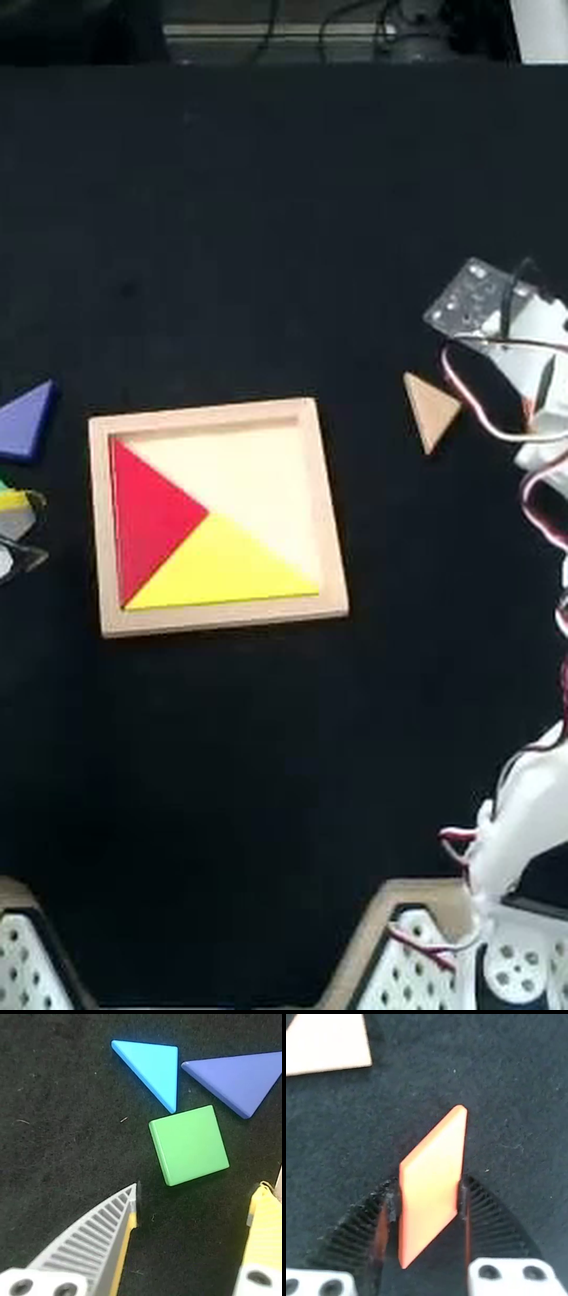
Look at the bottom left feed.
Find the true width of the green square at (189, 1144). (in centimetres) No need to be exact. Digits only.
4
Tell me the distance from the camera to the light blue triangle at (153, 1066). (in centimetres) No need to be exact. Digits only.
14
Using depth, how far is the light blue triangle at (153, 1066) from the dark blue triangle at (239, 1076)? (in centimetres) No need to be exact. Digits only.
5
